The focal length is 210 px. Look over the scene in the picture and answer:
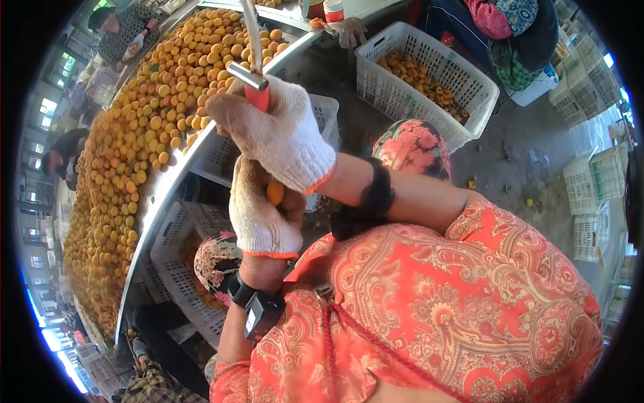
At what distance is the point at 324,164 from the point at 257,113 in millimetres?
72

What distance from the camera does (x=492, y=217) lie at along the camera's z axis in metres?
0.167

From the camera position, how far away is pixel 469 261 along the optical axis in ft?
0.446

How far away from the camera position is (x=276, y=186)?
217 mm

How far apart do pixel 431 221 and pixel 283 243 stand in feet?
0.560

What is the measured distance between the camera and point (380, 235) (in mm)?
206

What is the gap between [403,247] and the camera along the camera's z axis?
0.180 metres

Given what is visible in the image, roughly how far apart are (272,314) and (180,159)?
55.2 centimetres

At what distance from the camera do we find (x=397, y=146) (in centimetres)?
34.9

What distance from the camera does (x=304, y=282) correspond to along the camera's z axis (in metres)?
0.234

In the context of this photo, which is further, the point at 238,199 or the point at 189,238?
the point at 189,238

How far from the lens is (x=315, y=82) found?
2.971 ft

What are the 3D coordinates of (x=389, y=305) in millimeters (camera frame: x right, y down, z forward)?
(48, 86, 143)

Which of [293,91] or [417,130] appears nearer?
[293,91]

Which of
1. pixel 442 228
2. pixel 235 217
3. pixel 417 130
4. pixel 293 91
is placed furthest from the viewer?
pixel 417 130

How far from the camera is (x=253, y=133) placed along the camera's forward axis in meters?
0.140

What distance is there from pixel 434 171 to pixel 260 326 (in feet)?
1.153

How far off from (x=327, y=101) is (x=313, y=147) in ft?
1.619

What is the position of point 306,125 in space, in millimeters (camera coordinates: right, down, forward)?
(-18, -58, 157)

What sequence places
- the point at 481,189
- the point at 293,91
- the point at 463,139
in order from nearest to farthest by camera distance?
the point at 293,91 < the point at 463,139 < the point at 481,189

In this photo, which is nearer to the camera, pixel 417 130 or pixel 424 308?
pixel 424 308

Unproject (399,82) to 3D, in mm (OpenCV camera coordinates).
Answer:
(231, -381, 569)

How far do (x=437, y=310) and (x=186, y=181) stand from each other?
3.224 ft
